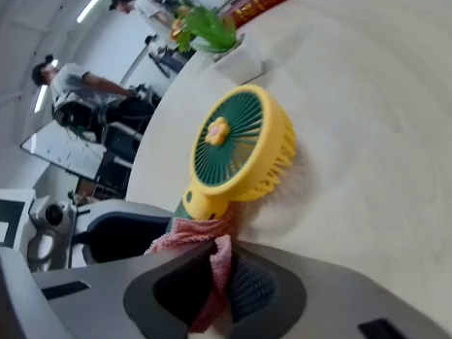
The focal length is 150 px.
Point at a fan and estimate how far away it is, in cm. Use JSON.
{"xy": [244, 146], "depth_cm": 8.4}
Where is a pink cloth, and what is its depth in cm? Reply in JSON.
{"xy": [186, 230], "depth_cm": 8.9}
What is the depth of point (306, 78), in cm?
11.5
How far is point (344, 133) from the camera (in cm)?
7.9
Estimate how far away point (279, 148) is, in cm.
8.0
